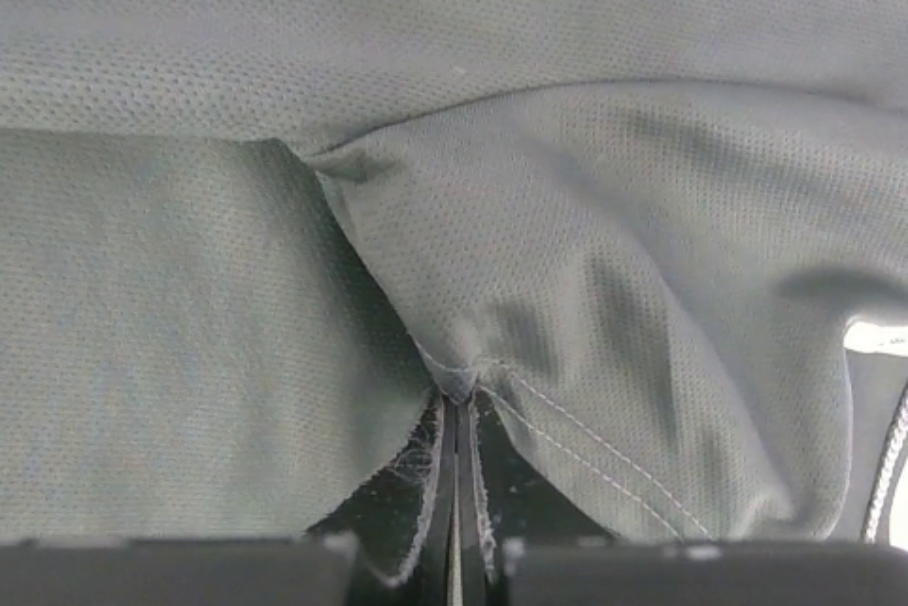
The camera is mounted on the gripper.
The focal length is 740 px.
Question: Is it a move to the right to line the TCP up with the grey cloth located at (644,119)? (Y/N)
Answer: Y

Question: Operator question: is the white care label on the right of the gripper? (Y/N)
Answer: Y

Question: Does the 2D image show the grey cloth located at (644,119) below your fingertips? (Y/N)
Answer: N.

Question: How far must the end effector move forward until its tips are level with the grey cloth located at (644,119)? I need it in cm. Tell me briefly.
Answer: About 4.6 cm along the axis.

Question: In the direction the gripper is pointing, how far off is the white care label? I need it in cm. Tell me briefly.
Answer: Close to 4.2 cm.

